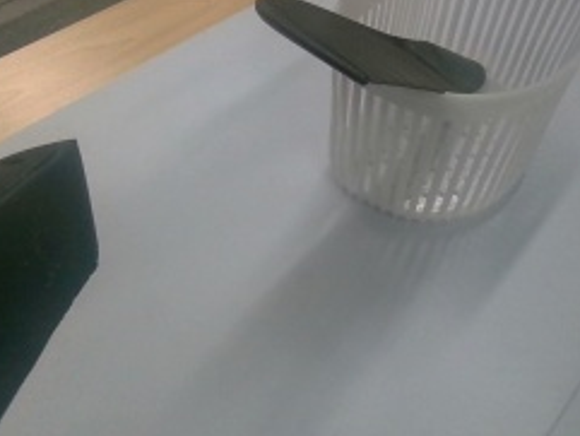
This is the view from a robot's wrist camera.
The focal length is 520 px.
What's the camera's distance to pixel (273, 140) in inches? 11.7
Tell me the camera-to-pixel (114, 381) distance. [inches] 8.6
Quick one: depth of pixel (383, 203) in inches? 10.0
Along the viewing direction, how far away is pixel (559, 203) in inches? 10.5
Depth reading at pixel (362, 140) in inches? 9.0
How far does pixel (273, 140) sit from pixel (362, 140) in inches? 3.2
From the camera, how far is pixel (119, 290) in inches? 9.6
